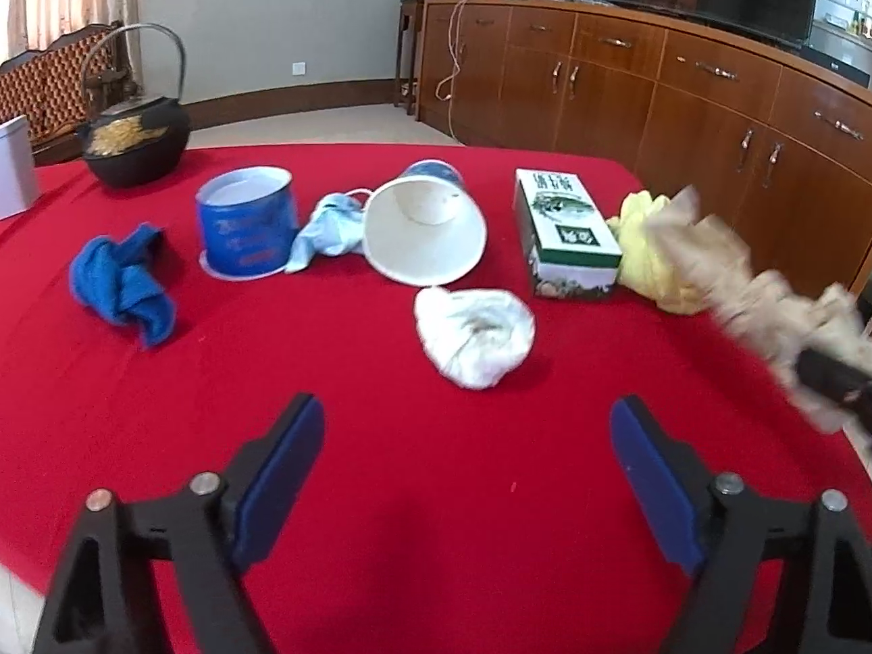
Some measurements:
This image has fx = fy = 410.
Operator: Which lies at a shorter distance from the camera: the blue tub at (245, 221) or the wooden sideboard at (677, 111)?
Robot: the blue tub
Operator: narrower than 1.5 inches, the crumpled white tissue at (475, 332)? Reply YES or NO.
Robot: NO
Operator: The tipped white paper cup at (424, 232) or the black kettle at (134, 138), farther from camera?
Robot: the black kettle
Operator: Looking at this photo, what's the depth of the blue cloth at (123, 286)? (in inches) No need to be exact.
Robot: 7 inches
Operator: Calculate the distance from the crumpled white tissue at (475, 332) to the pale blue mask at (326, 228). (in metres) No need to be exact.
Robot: 0.13 metres
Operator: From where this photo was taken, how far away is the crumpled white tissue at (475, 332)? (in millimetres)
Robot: 192 millimetres
